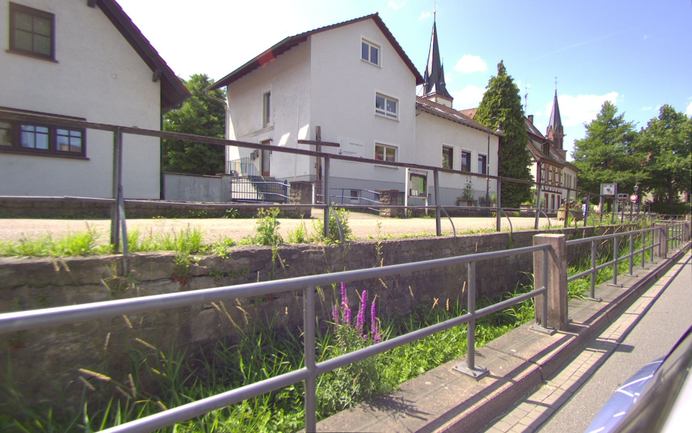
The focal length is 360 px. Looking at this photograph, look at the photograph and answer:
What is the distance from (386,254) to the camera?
4240mm

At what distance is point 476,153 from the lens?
90.6ft

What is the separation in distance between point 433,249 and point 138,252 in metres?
3.47

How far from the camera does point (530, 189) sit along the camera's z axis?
101 ft

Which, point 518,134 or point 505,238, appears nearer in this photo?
point 505,238

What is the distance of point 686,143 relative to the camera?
44.8 metres

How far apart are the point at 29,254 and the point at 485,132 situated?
1203 inches

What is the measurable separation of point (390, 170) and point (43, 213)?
16.6 meters

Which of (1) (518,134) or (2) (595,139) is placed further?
(2) (595,139)

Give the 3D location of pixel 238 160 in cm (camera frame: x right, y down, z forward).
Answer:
(-634, -306, 2207)

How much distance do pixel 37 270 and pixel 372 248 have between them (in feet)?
9.56

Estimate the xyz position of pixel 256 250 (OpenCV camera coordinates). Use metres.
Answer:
(-0.76, 0.33, 3.21)

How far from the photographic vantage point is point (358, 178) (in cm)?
1887

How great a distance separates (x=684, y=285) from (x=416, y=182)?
26.5ft

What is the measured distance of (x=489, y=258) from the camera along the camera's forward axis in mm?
5800

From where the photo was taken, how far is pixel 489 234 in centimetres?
580

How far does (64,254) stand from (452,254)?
436 centimetres

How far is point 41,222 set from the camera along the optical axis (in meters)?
5.08

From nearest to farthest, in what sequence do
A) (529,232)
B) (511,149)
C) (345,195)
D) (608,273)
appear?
(529,232) < (608,273) < (345,195) < (511,149)

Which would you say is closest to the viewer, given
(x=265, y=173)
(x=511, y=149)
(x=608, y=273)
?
(x=608, y=273)

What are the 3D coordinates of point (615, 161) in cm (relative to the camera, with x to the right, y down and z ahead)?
(3540, -633, 4626)

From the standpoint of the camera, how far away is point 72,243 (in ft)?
8.75

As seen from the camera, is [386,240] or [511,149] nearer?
[386,240]
